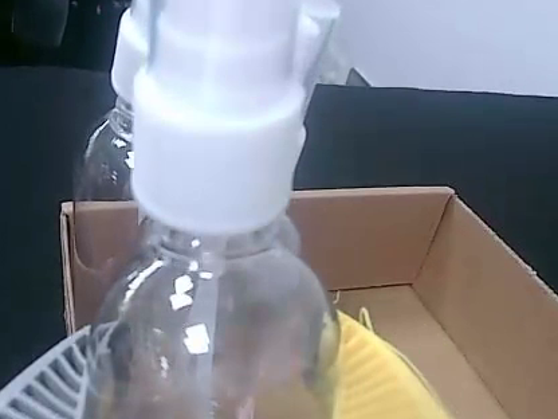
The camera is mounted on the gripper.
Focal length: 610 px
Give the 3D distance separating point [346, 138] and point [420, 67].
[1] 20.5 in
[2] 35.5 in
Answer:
2
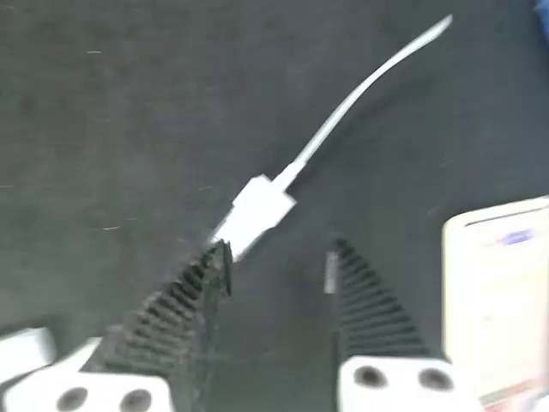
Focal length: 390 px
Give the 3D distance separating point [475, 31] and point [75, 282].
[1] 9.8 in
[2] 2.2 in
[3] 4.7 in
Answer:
1
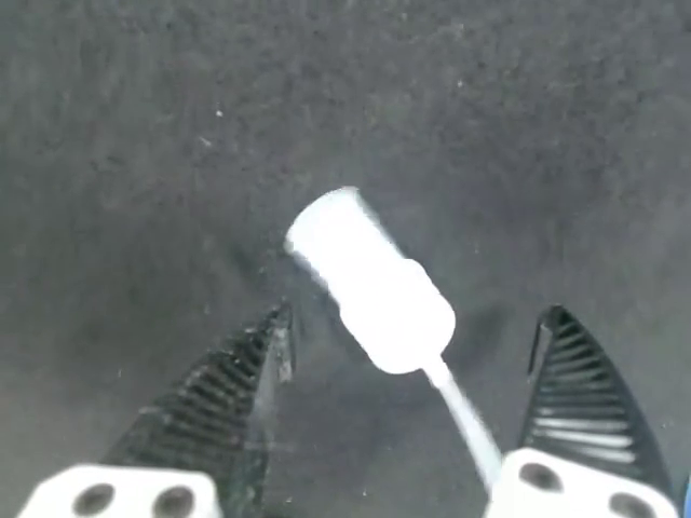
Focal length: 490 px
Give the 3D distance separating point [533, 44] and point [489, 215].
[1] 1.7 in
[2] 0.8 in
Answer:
1
